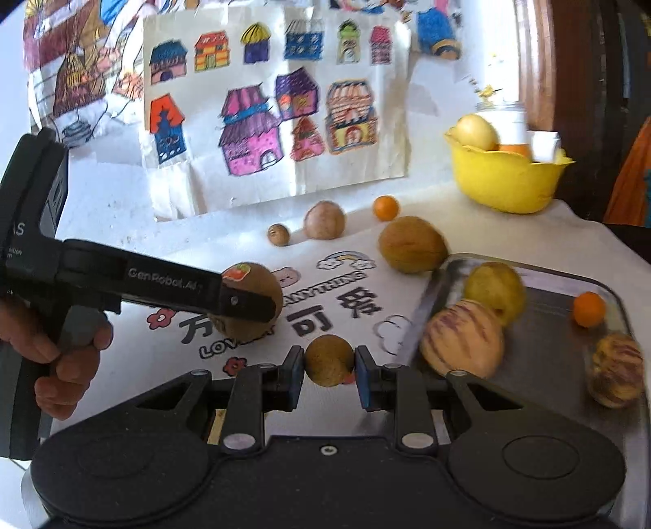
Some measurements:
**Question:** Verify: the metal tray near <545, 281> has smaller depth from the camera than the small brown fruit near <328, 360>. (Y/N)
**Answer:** N

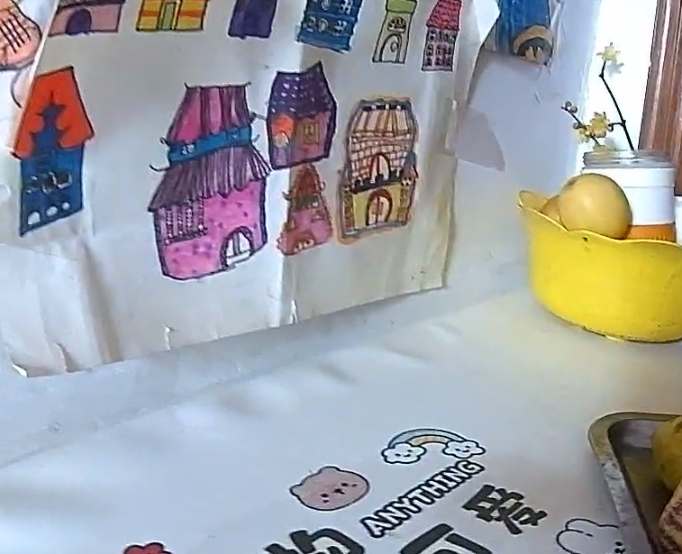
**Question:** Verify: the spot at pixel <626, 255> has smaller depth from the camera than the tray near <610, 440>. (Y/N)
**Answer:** N

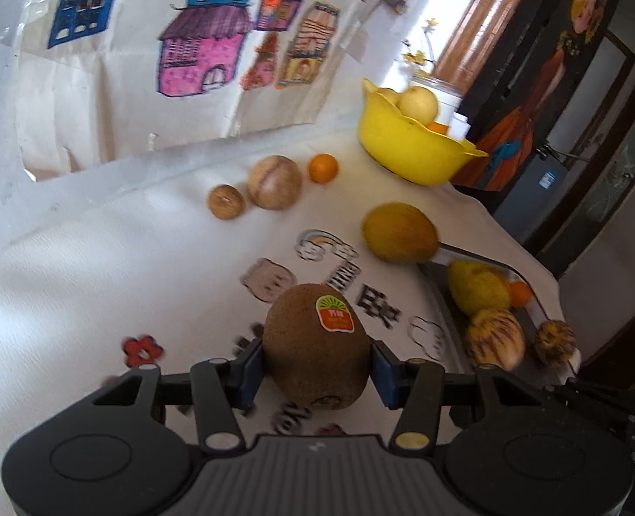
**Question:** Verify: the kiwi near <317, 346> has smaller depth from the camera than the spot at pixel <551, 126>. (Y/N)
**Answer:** Y

